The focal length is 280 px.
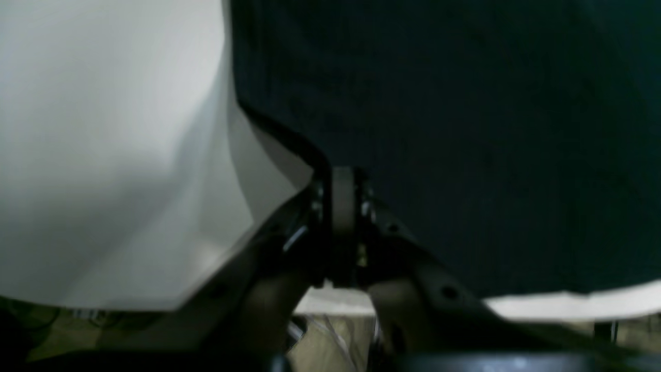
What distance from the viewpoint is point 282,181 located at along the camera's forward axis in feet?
0.53

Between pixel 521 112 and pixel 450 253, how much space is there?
0.324 feet

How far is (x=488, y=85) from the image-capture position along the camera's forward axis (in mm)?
180

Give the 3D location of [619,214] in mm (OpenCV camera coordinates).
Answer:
(176, 16, 171)

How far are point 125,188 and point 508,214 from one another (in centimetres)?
21.6

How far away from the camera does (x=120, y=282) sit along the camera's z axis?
0.484ft

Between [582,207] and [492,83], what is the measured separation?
9.3 cm

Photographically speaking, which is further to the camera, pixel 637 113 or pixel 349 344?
pixel 349 344

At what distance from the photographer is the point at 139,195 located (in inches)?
6.00

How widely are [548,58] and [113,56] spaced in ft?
0.91

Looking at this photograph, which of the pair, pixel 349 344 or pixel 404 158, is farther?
pixel 349 344

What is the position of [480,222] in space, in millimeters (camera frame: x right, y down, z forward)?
(83, 19, 160)

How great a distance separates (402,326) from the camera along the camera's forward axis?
71 millimetres

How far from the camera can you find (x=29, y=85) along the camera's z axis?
15.1 centimetres

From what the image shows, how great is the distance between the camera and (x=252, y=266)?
0.227ft

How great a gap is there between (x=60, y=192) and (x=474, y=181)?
0.754ft

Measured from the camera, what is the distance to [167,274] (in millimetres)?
150

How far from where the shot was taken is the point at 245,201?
0.16 m

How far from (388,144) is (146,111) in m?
0.14

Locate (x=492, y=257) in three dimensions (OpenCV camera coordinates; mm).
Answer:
(88, 39, 158)

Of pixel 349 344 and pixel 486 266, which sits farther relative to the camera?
pixel 349 344
